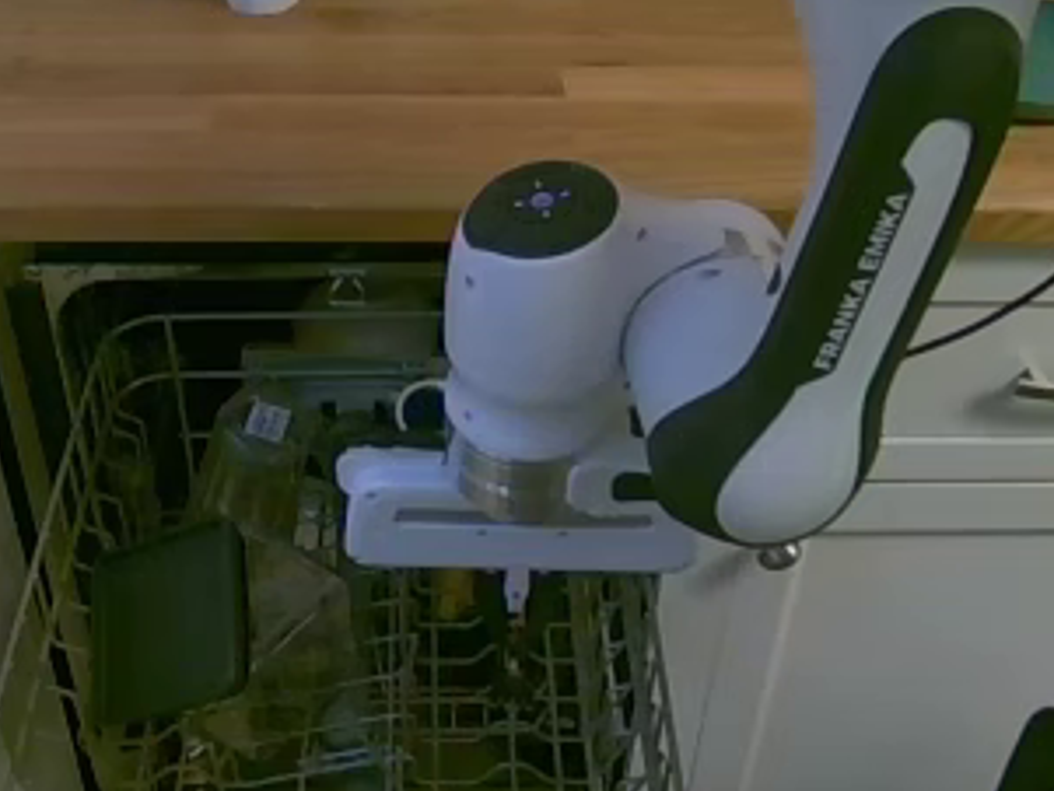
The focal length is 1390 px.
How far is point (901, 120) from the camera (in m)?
0.504
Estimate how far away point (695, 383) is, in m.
0.602
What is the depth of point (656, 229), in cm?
63.5
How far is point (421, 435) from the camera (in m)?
0.739
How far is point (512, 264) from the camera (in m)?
0.614
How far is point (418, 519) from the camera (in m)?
0.765
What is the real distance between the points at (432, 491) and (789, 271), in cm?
26.1
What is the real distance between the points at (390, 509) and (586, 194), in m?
0.225
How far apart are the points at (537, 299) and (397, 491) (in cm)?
17.4
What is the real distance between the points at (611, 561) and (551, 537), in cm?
4.0
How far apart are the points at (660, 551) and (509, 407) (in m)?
0.162
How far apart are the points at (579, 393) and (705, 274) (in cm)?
8.1
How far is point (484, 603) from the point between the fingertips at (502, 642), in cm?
5.6
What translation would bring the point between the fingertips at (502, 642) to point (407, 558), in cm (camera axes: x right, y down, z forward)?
-5.9, -6.5, -8.2
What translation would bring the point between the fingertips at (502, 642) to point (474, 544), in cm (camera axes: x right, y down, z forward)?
-2.2, -7.4, -9.4
